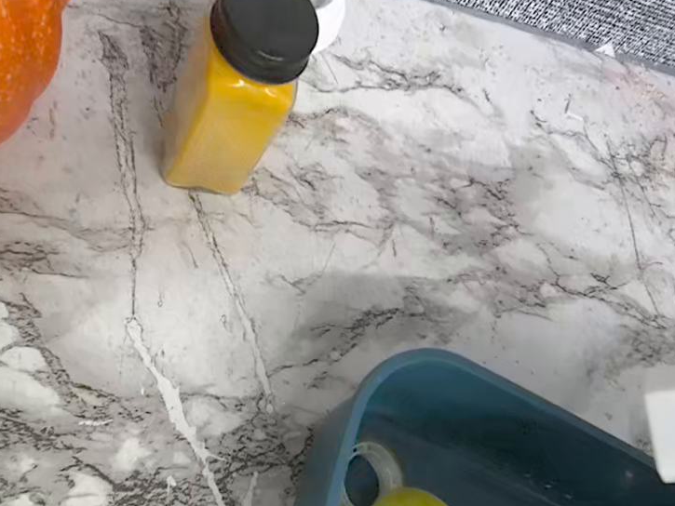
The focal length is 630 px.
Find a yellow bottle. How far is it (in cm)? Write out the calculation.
Position in the image: (257, 33)
Edge pixels: (186, 61), (290, 106)
Apparent size = √((290 − 186)² + (106 − 61)²) = 113 px
Actual size ≈ 4.6 cm
Distance from the camera = focal length × actual size ÷ apparent size = 630 × 4.6 ÷ 113 = 25.6 cm
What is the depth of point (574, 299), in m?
0.413
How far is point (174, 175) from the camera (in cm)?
31.0
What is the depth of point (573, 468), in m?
0.324
